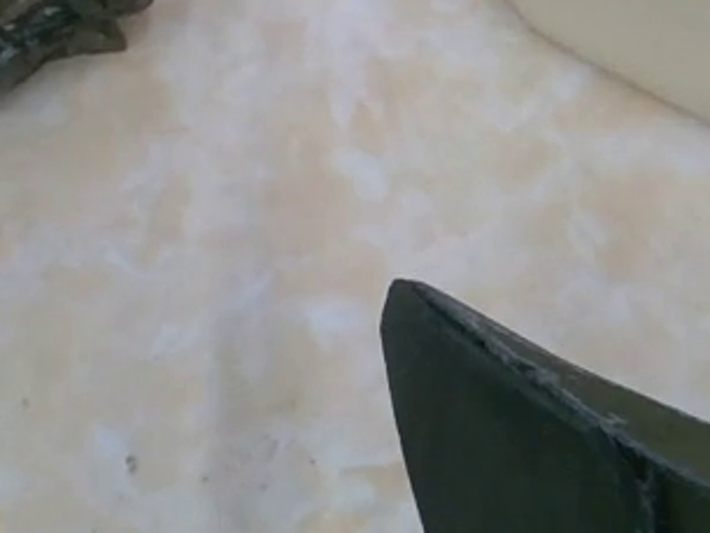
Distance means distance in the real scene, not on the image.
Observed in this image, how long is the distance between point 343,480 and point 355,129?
130mm

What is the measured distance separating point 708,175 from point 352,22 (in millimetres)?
138

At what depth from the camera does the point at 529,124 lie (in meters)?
0.39

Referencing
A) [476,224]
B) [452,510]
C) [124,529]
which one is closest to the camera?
[452,510]

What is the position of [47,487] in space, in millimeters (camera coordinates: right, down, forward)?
(-104, 76, 338)

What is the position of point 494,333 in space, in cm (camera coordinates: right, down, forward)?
(1.6, 0.8, 13.0)

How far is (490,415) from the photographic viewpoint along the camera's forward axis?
0.12 metres

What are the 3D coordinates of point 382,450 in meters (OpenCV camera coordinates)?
(0.007, 0.059, 0.346)

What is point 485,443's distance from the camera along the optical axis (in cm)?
12.1

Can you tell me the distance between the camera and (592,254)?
0.37 metres

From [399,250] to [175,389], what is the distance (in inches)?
3.66

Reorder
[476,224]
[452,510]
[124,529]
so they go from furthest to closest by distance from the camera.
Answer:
[476,224], [124,529], [452,510]

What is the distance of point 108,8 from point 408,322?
0.27 metres

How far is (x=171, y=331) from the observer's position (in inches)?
14.13

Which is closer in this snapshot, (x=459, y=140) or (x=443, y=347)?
(x=443, y=347)

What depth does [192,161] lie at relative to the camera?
0.38 meters

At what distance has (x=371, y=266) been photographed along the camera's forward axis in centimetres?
36.9

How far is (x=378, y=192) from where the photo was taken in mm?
380

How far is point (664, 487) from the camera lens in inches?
3.48

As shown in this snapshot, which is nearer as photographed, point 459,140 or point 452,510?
point 452,510

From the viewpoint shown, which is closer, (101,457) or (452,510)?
(452,510)

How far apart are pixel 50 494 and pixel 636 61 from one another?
0.25 m
